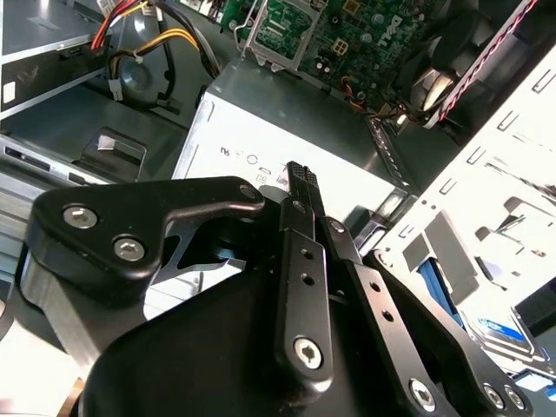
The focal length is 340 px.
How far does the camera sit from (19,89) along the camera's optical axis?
8.54 inches

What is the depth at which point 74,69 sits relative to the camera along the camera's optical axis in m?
0.269

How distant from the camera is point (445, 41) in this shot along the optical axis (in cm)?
21.3

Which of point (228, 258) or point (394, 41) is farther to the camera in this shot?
point (394, 41)

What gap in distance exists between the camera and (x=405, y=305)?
0.106m

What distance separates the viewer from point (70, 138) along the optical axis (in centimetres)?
26.3

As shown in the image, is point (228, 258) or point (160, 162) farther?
point (160, 162)

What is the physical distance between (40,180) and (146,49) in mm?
123

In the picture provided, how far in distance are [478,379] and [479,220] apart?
377mm

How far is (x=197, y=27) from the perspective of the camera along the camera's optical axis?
0.299 meters

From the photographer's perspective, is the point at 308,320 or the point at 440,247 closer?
the point at 308,320

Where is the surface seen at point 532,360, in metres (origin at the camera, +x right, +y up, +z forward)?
(0.244, -0.147, 0.325)

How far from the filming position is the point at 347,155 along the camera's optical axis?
216 millimetres

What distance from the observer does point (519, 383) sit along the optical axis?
1.068 ft

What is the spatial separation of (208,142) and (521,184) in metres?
0.355

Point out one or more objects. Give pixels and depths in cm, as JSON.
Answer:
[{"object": "disk", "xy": [497, 330], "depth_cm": 33.6}]

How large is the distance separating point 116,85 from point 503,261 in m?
0.496

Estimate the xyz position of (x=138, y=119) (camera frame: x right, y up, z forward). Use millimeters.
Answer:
(-134, 85, 332)
